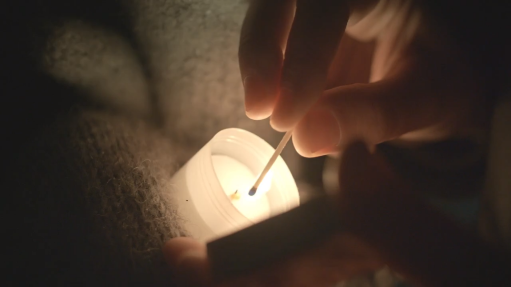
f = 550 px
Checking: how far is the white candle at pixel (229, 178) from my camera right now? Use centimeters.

Approx. 24.2 centimeters

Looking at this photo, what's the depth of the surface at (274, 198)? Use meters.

Approx. 0.239 meters

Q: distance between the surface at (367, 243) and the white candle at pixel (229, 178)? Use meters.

Approx. 0.101 meters

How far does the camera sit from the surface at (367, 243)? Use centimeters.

Approx. 15.1 centimeters

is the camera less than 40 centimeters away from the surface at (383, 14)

Yes

